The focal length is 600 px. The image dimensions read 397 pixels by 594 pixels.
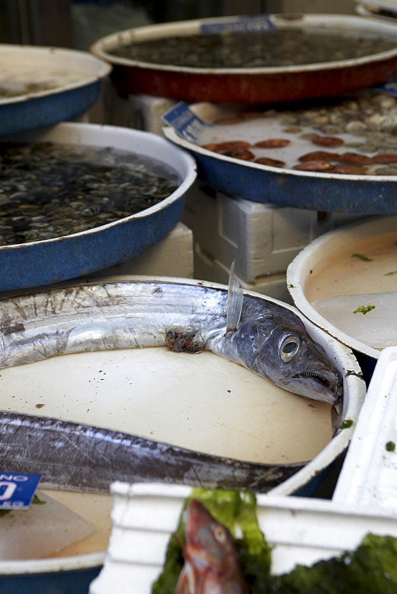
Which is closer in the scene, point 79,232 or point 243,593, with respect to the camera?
point 243,593

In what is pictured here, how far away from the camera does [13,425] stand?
145 cm

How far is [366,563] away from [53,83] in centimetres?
304

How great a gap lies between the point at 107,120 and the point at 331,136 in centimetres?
153

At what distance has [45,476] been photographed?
1.38m

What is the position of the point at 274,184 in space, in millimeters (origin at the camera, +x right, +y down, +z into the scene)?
(284, -418, 2246)

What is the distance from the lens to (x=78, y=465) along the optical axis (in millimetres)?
1379

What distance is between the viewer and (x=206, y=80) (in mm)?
3006

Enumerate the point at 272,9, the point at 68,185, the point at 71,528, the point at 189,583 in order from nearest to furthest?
the point at 189,583 → the point at 71,528 → the point at 68,185 → the point at 272,9

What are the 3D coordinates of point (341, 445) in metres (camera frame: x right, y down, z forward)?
(0.30, 0.31, 1.25)

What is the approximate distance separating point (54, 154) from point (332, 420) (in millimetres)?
1883

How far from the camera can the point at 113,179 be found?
2.48 meters

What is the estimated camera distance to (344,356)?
5.06 feet

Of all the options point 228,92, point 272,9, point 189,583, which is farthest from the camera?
point 272,9

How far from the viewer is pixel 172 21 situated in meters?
5.16

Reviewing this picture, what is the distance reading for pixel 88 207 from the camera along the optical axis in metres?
2.20

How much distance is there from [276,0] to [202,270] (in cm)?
348

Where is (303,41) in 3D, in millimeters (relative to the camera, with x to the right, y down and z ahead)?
(686, -1672, 3951)

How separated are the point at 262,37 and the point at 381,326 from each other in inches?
119

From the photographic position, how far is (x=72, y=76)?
3428 mm

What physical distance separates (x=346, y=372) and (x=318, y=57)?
8.55 feet

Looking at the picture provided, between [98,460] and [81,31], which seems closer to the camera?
[98,460]

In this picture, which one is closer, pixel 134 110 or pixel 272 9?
pixel 134 110
